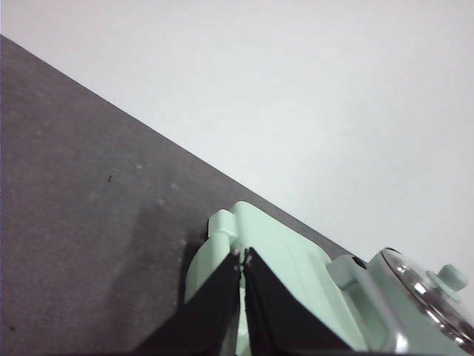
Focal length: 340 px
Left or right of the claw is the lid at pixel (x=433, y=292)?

right

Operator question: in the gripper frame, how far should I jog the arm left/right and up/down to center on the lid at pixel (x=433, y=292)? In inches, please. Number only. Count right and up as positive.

9.1, -8.0

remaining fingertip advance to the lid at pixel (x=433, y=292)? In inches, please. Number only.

9.1

